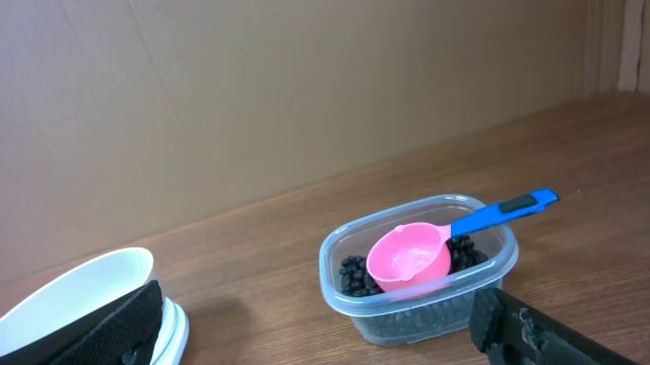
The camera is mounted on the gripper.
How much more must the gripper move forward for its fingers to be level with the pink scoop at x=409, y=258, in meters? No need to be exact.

0.18

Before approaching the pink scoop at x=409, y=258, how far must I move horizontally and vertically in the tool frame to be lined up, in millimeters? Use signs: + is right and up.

[+81, -121]

